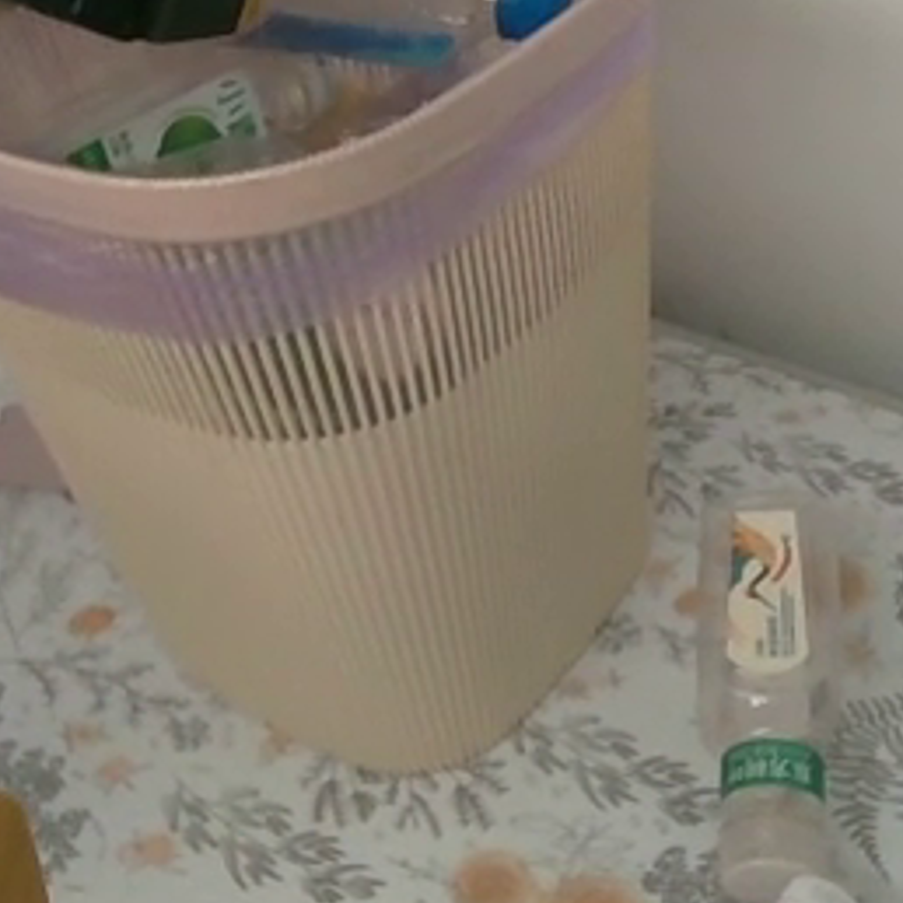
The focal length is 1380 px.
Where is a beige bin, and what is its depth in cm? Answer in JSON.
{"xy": [334, 386], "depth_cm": 42.9}
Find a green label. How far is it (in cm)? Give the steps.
Location: (792, 764)
Endpoints: (722, 768), (824, 768)
Size in the image = 824 - 722 = 102 px
Real size ≈ 3.8 cm
Distance = focal length · real size / size in the image = 1380 · 3.8 / 102 = 51.4 cm
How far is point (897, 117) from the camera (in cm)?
70.0
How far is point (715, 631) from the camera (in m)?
0.555
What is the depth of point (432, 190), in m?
0.403
